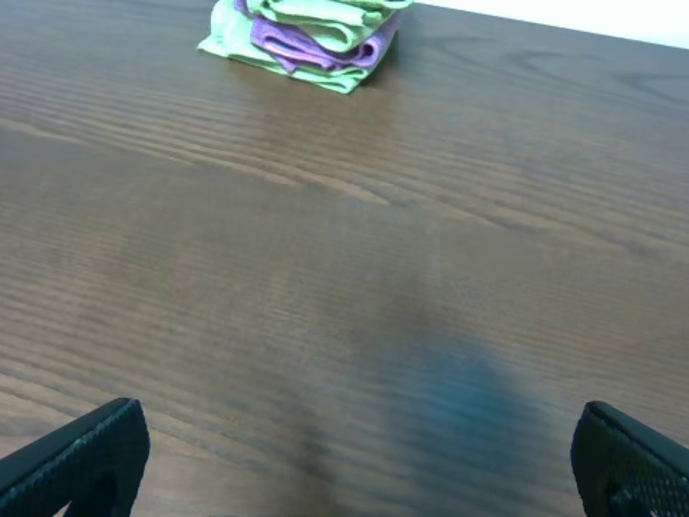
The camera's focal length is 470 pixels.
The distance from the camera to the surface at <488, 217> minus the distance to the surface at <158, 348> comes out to 7.7 centimeters.
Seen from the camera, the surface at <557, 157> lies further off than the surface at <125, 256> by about 8.9 centimeters.
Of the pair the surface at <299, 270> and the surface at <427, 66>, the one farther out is the surface at <427, 66>.
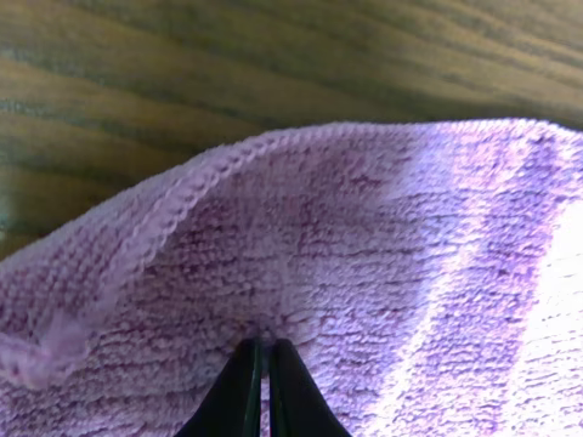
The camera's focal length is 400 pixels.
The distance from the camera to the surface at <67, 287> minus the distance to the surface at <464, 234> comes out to -3.5 centimeters.
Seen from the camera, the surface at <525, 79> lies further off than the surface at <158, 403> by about 3.4 centimeters.
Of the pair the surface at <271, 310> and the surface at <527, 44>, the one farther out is the surface at <527, 44>.
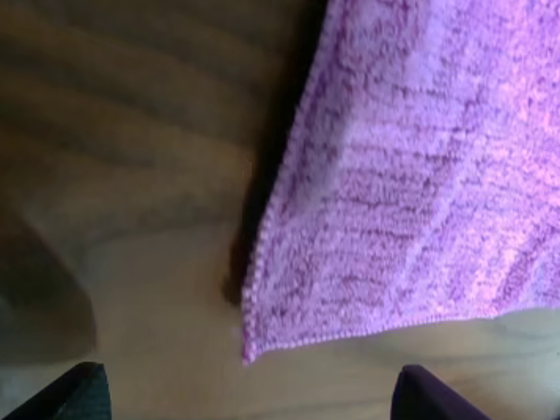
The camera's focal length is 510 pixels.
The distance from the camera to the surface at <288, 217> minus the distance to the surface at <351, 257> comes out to -2.2 centimeters.
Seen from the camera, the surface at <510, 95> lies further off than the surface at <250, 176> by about 3.6 centimeters.
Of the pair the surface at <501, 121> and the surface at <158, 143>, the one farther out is the surface at <501, 121>.
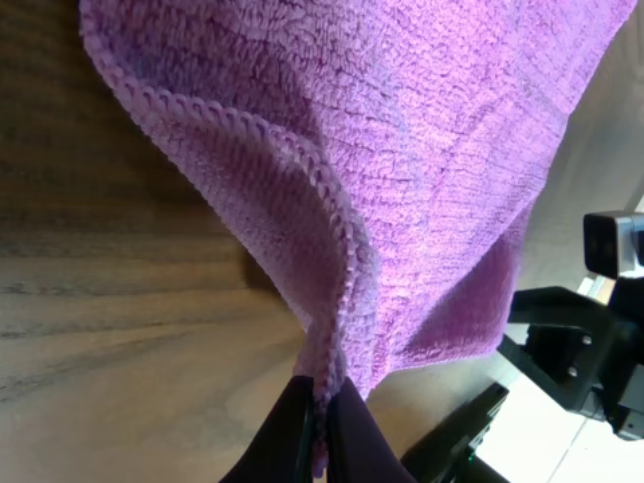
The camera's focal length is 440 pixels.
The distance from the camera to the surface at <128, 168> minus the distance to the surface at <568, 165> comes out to -27.7 centimeters.
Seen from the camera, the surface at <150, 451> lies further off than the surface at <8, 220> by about 6.0 centimeters.
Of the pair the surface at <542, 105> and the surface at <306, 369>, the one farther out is the surface at <542, 105>.
